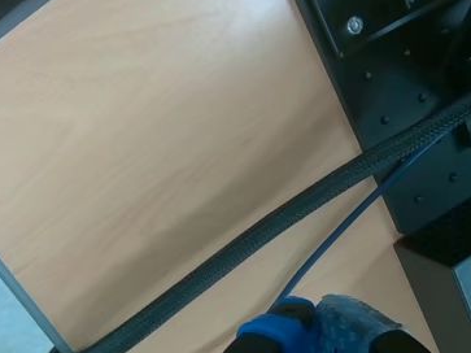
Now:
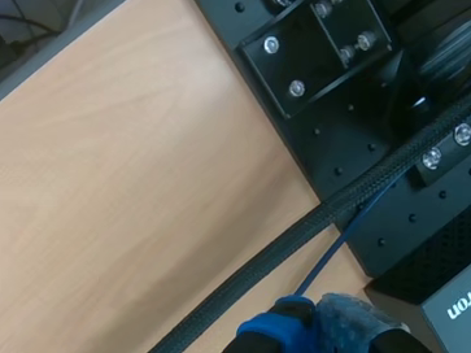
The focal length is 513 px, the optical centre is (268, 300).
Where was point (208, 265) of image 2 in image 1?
[240, 203]
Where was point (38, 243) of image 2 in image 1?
[71, 163]
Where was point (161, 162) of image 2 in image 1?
[204, 91]
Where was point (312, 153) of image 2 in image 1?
[360, 98]
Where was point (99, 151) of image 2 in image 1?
[141, 71]
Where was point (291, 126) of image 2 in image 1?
[342, 66]
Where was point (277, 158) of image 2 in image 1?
[323, 100]
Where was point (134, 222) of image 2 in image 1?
[170, 151]
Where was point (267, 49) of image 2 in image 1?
out of view
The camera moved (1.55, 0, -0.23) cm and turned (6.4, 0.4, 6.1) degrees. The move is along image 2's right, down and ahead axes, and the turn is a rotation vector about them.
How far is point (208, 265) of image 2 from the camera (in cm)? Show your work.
Match in image 1: (240, 203)
Lens distortion: small
Without the rotation = (240, 203) rotated by (-6.4, -0.4, -6.1) degrees = (230, 265)
Parallax in x = 230 − 208 = 22 px
Pixels from centre = 230 − 268 = -38 px
Depth = (focal length × move right − pixels from centre × move ahead) ÷ parallax = (513 × 1.55 − (-38) × (-0.23)) ÷ 22 = (795.15 − 8.74) ÷ 22 = 786.41 ÷ 22 = 35.7 cm
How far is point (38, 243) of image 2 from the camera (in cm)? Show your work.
Match in image 1: (71, 163)
Lens distortion: small
Without the rotation = (71, 163) rotated by (-6.4, -0.4, -6.1) degrees = (61, 244)
Parallax in x = 61 − 38 = 23 px
Pixels from centre = 61 − 268 = -207 px
Depth = (focal length × move right − pixels from centre × move ahead) ÷ parallax = (513 × 1.55 − (-207) × (-0.23)) ÷ 23 = (795.15 − 47.61) ÷ 23 = 747.54 ÷ 23 = 32.5 cm
